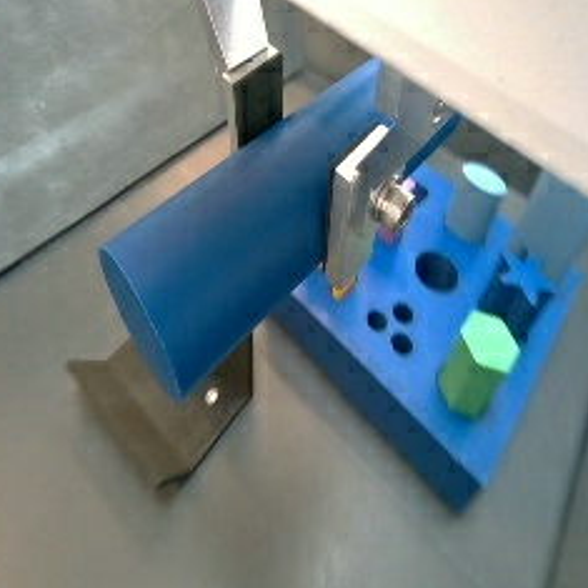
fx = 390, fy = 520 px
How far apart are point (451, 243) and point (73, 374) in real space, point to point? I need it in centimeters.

around 37.0 centimetres

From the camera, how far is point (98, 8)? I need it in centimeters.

around 47.8 centimetres

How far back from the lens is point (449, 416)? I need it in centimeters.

around 30.9 centimetres

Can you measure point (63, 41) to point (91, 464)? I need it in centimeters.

around 37.5 centimetres

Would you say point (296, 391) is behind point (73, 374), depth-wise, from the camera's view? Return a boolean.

true

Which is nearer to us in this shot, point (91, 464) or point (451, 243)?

point (91, 464)

